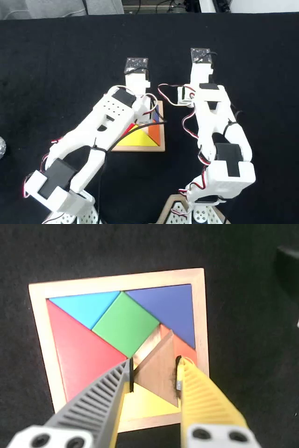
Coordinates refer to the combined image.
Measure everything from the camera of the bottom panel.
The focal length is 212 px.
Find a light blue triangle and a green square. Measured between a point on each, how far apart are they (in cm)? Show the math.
Light blue triangle: at (86, 308), depth: about 15.1 cm
Green square: at (125, 323), depth: about 15.7 cm
Offset across the image: about 2.9 cm
Depth offset = 15.7 - 15.1 = 0.6 cm
Total distance = sqrt(offset across the image^2 + depth offset^2) = sqrt(2.9^2 + 0.6^2) = 3.0 cm
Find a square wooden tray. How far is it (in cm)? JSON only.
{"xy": [117, 282], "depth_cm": 15.2}
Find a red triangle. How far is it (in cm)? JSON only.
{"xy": [82, 357], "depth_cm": 15.7}
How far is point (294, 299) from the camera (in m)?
0.170
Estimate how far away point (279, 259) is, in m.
0.162
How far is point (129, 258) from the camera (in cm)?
15.1
